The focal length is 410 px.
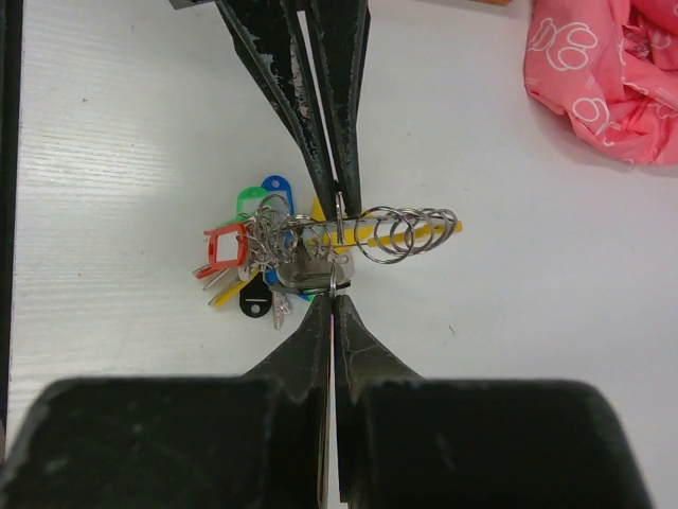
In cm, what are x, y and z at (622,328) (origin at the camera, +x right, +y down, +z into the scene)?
(29.3, 7.5, 42.2)

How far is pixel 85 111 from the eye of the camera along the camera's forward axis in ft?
0.835

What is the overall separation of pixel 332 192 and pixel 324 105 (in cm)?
2.8

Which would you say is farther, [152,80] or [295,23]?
[152,80]

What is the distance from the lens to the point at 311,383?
0.072m

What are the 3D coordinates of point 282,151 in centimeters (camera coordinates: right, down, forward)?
(-4.1, -7.6, 29.9)

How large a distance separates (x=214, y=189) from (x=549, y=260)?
1.014 feet

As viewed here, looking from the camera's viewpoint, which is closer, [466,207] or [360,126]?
[360,126]

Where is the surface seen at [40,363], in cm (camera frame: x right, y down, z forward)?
(-17.3, 6.2, 23.8)

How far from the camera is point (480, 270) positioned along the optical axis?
14.16 inches

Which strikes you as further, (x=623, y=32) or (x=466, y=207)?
(x=623, y=32)

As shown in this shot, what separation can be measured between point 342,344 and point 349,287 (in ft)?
0.705

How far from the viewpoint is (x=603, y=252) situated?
419 mm

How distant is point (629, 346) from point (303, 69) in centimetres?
46.6

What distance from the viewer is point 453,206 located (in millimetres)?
354

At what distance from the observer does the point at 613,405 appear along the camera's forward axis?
411 millimetres

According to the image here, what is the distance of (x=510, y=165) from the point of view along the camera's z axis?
0.380 meters

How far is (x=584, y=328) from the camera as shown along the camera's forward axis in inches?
15.82

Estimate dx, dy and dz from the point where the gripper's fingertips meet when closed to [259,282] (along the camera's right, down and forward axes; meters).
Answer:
(-0.052, 0.001, 0.130)

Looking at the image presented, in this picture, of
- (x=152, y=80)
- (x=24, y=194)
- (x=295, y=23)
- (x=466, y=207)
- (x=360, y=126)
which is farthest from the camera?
(x=466, y=207)

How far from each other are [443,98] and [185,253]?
9.81 inches

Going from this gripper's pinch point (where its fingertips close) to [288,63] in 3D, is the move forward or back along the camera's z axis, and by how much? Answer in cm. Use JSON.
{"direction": "back", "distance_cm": 4.3}

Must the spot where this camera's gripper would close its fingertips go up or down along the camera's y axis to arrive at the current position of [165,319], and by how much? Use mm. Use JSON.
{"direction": "down", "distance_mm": 24}

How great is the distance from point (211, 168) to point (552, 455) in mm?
280

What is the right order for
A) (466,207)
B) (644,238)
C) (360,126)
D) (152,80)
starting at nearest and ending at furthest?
(152,80) → (360,126) → (466,207) → (644,238)

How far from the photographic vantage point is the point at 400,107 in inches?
13.39

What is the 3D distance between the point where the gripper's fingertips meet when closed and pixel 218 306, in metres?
0.150
